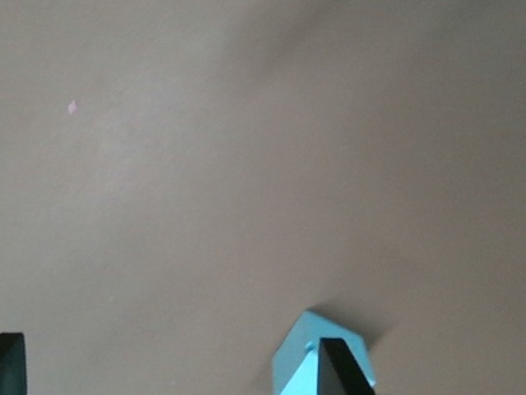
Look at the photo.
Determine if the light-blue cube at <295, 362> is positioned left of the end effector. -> no
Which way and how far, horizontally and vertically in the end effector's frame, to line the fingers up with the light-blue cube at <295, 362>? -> right by 85 mm and down by 113 mm
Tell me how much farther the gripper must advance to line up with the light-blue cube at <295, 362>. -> 237 mm
